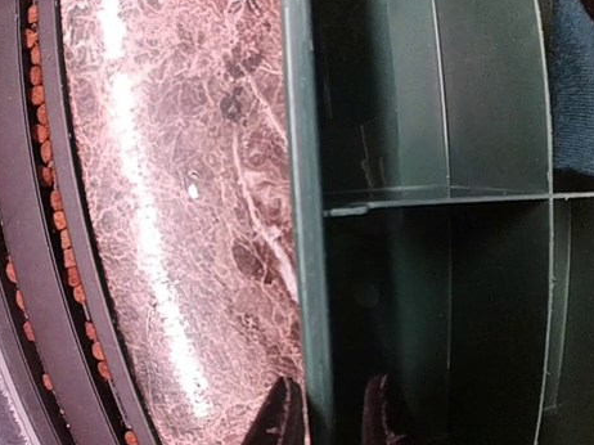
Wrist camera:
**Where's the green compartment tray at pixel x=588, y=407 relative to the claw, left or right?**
right

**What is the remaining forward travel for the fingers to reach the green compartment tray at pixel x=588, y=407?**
40 mm

